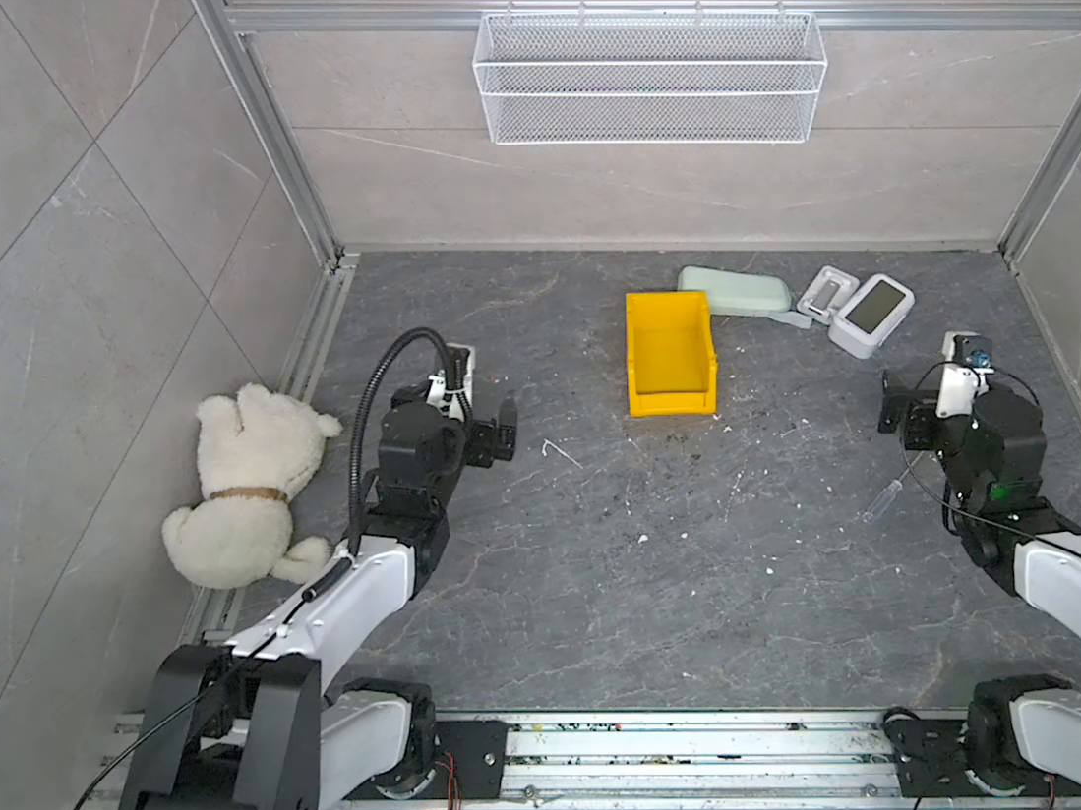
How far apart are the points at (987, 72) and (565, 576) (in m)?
0.90
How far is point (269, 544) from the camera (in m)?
0.85
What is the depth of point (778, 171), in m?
1.15
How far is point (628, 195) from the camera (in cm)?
118.7
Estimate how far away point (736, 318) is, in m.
1.14
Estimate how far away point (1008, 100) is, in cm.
105.7
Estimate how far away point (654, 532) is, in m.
0.92
